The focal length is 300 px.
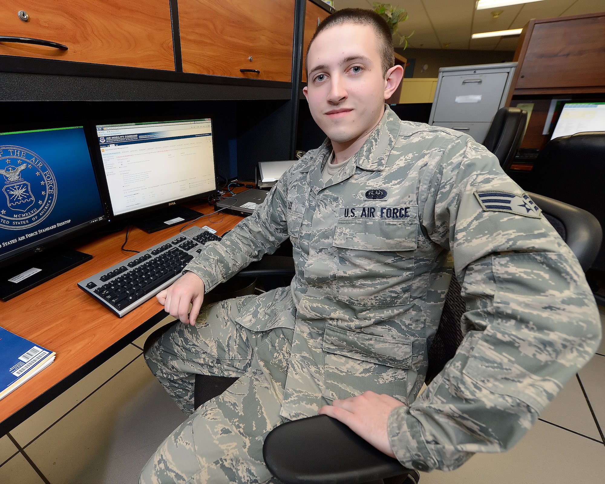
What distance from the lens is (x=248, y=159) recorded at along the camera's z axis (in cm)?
184

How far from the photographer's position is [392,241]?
70 cm

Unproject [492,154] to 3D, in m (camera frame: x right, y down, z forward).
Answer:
(0.38, -0.17, 0.60)

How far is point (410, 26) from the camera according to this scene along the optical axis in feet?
19.4

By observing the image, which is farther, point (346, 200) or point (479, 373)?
point (346, 200)

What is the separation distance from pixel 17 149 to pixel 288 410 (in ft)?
3.08

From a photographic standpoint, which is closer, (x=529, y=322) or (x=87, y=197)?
(x=529, y=322)

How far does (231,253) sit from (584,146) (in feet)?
5.07

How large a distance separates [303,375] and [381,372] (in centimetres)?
19

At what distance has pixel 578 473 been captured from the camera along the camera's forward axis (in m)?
1.04

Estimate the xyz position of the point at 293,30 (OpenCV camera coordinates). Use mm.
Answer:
(-41, -999, 1425)

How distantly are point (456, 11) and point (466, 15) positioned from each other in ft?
1.13

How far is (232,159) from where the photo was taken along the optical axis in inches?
72.6

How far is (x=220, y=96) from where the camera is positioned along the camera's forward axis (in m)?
1.10

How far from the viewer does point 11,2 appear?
0.56 meters

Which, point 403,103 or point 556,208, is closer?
point 556,208

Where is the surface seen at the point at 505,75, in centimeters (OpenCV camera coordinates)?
(151, -124, 225)

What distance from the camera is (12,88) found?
0.60 metres

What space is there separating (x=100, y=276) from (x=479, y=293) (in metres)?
0.89

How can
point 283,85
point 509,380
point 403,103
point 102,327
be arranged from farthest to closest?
point 403,103 → point 283,85 → point 102,327 → point 509,380

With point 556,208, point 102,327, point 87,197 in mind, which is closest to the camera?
point 556,208

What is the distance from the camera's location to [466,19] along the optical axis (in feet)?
17.7

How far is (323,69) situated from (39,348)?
2.92 feet
